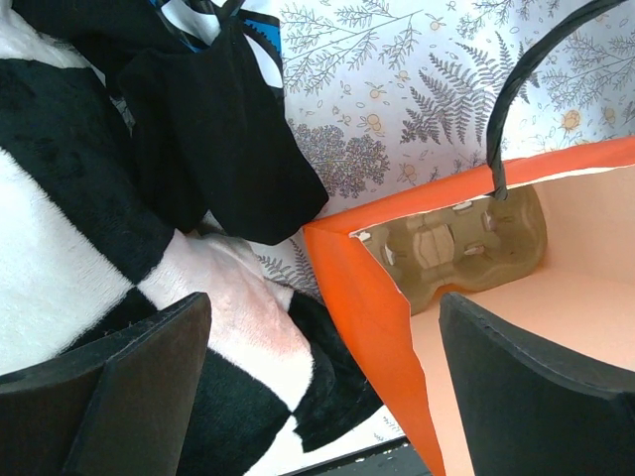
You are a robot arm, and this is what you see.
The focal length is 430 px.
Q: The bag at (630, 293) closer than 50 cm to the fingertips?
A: yep
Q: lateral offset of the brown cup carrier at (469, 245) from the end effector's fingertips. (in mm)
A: right: 130 mm
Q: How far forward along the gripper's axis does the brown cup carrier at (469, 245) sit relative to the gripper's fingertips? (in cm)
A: around 17.4 cm
